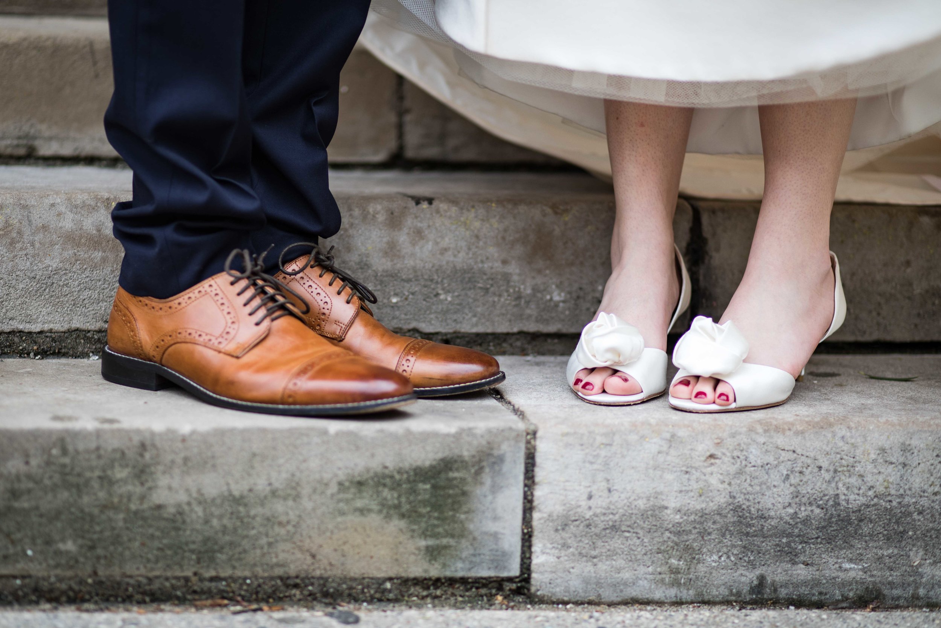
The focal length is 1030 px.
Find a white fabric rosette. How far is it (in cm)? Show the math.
Pixel: (710, 348)
Opposite edges: (673, 353), (747, 344)
Span in the image = √((747 − 673)² + (353 − 344)²) = 75 px
True span ≈ 6.6 cm
Depth = focal length × true span ÷ span in the image = 1030 × 6.6 ÷ 75 = 90.6 cm
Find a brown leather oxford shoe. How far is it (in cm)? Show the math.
Pixel: (243, 349)
Opposite edges: (110, 321), (412, 391)
Span in the image = √((412 − 110)² + (391 − 321)²) = 310 px
True span ≈ 26.2 cm
Depth = focal length × true span ÷ span in the image = 1030 × 26.2 ÷ 310 = 87.1 cm
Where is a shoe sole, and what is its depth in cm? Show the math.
Pixel: (172, 378)
Opposite edges: (102, 369), (409, 403)
Span in the image = √((409 − 102)² + (403 − 369)²) = 309 px
True span ≈ 27.3 cm
Depth = focal length × true span ÷ span in the image = 1030 × 27.3 ÷ 309 = 91.0 cm
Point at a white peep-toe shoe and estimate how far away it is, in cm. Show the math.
Pixel: (730, 364)
Opposite edges: (670, 396), (845, 315)
Span in the image = √((845 − 670)² + (396 − 315)²) = 193 px
True span ≈ 17.2 cm
Depth = focal length × true span ÷ span in the image = 1030 × 17.2 ÷ 193 = 91.8 cm
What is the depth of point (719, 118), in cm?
112.2
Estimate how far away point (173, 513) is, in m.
0.826
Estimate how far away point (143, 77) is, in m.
0.827
